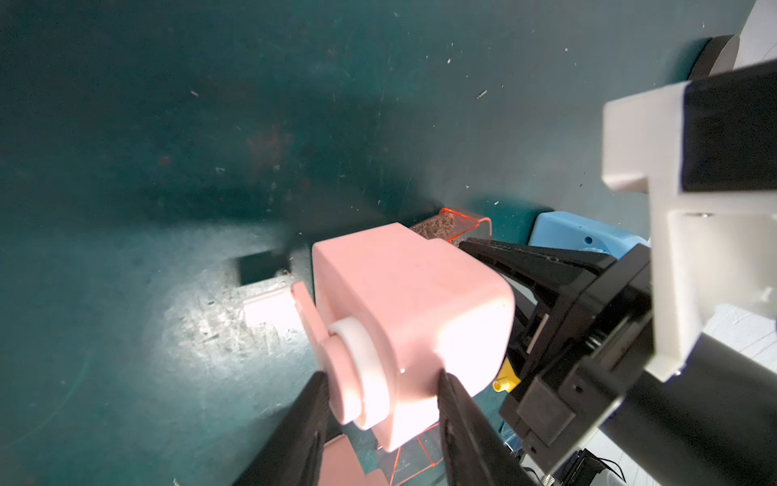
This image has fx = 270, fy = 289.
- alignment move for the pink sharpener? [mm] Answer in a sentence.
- Getting the TCP in line with the pink sharpener takes 8mm right and 30mm up.
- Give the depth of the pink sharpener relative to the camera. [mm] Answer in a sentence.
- The pink sharpener sits 86mm from the camera.
